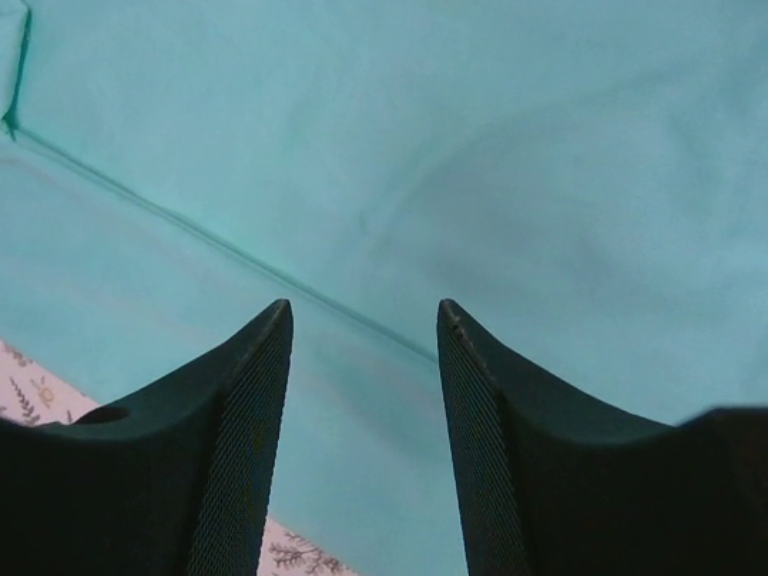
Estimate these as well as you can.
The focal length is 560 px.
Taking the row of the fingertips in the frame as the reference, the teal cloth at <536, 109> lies above it.
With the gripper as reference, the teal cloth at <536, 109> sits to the right.
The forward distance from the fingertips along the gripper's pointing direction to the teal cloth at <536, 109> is 9 cm.
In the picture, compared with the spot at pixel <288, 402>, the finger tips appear higher.
